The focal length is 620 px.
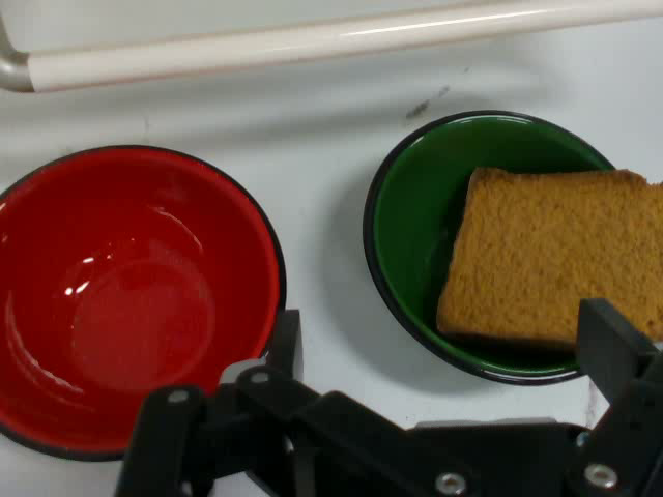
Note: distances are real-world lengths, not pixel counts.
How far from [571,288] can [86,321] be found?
0.244 meters

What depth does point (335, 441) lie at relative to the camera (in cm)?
10.6

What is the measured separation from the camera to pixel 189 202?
0.324m

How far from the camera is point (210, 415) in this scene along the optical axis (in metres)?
0.130

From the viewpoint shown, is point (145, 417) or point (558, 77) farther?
point (558, 77)

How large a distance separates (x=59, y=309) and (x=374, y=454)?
0.262m

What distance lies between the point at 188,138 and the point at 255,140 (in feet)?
0.129

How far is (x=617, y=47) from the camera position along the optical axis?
1.375 ft

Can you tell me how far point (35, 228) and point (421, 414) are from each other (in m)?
0.215

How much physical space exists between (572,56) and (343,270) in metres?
0.213

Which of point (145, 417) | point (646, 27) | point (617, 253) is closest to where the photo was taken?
point (145, 417)

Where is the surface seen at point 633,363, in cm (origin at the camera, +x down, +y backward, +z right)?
(2.7, -14.6, 6.9)

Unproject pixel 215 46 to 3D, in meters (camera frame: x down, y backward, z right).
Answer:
(-0.082, -0.255, -0.047)

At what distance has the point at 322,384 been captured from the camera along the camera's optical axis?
0.332 meters

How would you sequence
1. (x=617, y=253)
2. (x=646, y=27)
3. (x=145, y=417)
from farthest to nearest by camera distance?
(x=646, y=27)
(x=617, y=253)
(x=145, y=417)

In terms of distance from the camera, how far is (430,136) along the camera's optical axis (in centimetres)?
32.2

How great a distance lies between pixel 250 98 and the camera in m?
0.385

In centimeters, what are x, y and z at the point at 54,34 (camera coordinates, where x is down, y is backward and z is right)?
(-13.0, -38.5, -16.9)

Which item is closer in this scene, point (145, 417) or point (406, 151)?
point (145, 417)

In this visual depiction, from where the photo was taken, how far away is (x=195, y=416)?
120mm

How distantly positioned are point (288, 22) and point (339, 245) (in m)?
0.155

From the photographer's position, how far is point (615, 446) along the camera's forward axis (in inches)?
3.92
